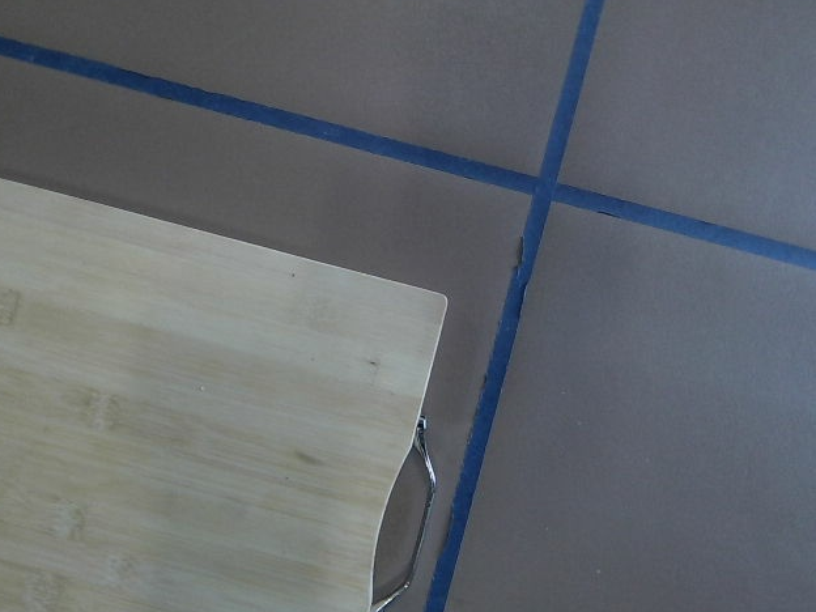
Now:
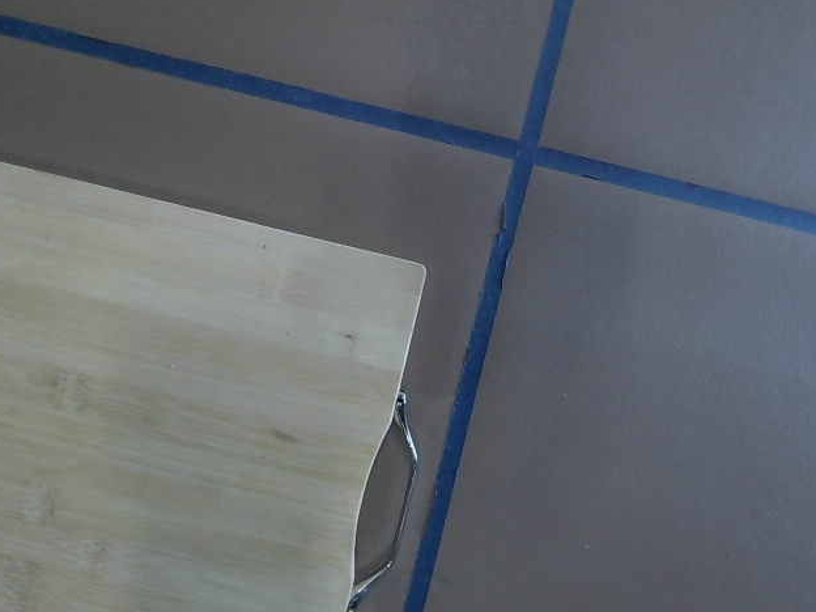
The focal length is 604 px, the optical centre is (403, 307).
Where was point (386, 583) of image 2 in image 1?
[403, 604]
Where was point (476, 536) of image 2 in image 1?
[491, 559]
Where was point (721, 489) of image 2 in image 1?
[729, 518]
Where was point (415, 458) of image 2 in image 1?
[433, 481]
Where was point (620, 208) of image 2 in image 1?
[634, 244]
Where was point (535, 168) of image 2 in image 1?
[553, 203]
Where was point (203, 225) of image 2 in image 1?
[234, 253]
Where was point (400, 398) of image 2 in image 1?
[420, 423]
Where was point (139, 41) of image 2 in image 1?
[176, 75]
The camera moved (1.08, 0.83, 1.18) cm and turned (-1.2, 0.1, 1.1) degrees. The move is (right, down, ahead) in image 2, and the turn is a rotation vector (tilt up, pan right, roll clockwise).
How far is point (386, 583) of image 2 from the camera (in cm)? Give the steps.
Match in image 1: (403, 604)
Lens distortion: small
Without the rotation = (403, 604) rotated by (1.2, -0.1, -1.1) degrees = (407, 588)
Disparity in x = 407 - 386 = 21 px
Pixels from centre = 407 - 403 = 4 px
Depth = (focal length * move right - pixels from centre * move ahead) / disparity = (604 * 1.08 - 4 * 1.18) / 21 = (652.32 - 4.72) / 21 = 647.6 / 21 = 30.8 cm
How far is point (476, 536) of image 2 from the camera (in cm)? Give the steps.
Match in image 1: (491, 559)
Lens distortion: small
Without the rotation = (491, 559) rotated by (1.2, -0.1, -1.1) degrees = (494, 543)
Disparity in x = 494 - 476 = 18 px
Pixels from centre = 494 - 403 = 91 px
Depth = (focal length * move right - pixels from centre * move ahead) / disparity = (604 * 1.08 - 91 * 1.18) / 18 = (652.32 - 107.38) / 18 = 544.94 / 18 = 30.3 cm
